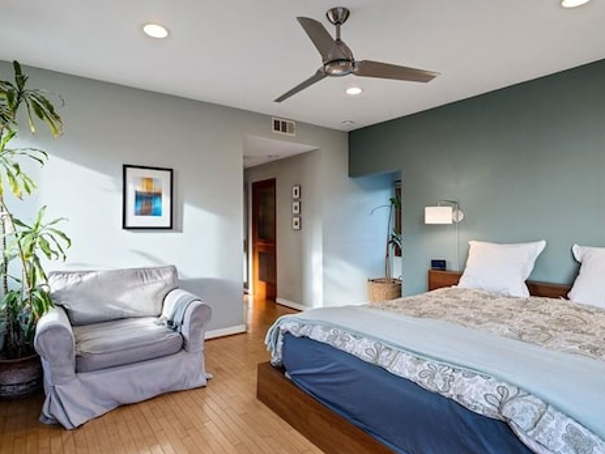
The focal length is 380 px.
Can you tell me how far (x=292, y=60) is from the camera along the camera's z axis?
10.3ft

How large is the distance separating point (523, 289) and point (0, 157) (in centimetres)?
422

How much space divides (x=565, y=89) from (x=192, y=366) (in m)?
3.98

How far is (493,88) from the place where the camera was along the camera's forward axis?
3.88 meters

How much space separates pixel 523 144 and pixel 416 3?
6.78ft

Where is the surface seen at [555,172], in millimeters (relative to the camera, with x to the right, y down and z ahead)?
(2307, -493, 3536)

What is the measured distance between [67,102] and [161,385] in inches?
103

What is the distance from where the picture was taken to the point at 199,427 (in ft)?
7.72

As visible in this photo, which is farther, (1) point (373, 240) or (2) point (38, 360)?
(1) point (373, 240)

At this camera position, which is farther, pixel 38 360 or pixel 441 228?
pixel 441 228

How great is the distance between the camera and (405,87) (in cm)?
380

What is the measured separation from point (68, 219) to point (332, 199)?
3.29 m

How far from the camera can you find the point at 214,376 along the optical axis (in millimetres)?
3151

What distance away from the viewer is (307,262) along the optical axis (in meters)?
5.54

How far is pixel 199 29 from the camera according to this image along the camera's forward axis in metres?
2.63

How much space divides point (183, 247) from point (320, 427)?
250 centimetres

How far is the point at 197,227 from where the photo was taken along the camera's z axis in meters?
4.11

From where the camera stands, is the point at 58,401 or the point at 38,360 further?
the point at 38,360

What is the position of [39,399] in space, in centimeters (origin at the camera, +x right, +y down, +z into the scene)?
(-196, 129, 268)

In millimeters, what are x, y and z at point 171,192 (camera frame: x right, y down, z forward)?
(-1376, -349, 3908)

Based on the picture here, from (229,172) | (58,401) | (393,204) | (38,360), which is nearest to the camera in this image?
(58,401)

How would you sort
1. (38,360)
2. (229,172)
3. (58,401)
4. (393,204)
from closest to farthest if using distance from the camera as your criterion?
(58,401)
(38,360)
(229,172)
(393,204)

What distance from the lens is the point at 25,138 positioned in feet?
10.4
